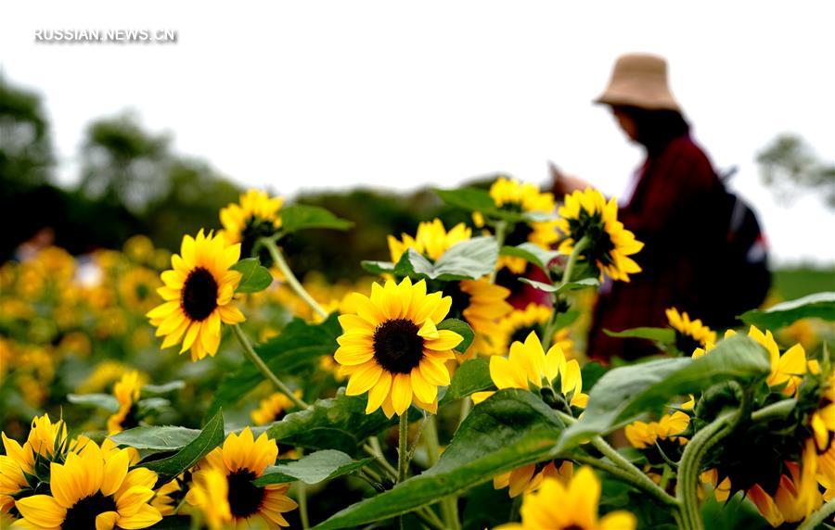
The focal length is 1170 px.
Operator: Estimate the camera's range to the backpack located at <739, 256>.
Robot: Its depth is about 328.8 centimetres.
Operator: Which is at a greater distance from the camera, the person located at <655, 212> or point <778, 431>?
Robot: It would be the person located at <655, 212>.
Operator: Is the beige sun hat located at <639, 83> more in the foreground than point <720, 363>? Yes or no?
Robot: No
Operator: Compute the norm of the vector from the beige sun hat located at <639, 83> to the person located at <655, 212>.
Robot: Straight line: 42.4 centimetres.
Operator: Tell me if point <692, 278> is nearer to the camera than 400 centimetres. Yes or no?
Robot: Yes
